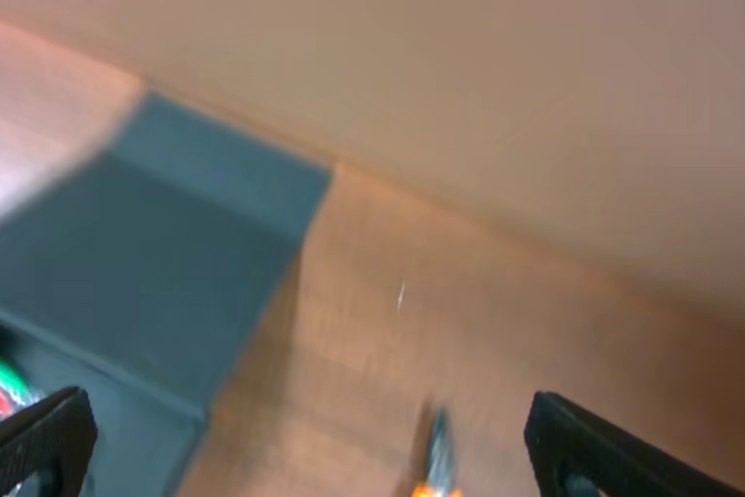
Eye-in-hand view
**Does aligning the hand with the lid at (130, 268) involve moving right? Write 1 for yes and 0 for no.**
0

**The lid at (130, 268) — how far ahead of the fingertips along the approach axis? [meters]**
Around 0.217 meters to go.

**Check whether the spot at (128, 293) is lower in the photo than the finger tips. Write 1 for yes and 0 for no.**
0.

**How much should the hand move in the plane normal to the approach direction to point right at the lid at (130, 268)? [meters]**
The gripper should go 0.134 meters left and 0.078 meters down.

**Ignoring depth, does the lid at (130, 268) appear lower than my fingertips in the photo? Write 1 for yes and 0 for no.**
0.

